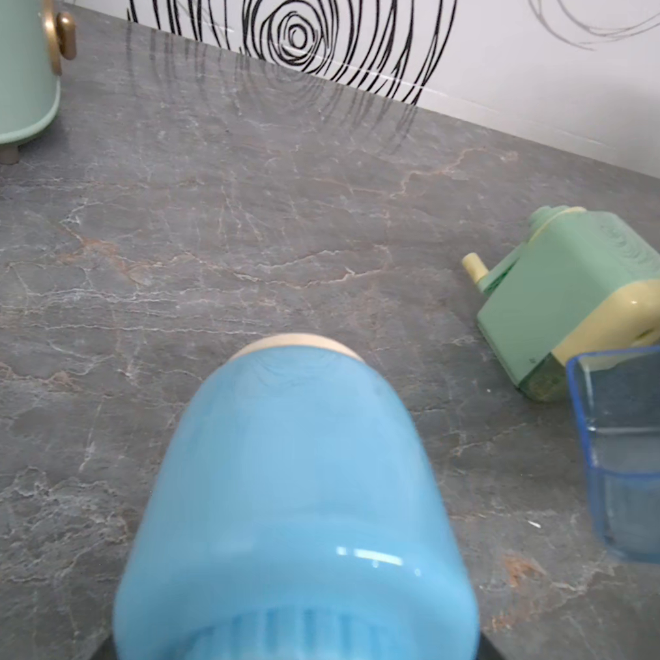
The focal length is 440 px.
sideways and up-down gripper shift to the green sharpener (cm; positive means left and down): -13.8, -2.8
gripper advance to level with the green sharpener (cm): 13.8
